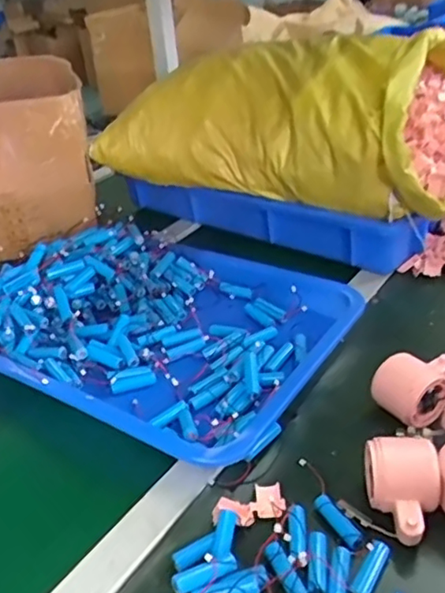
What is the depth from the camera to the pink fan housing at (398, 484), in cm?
48.1
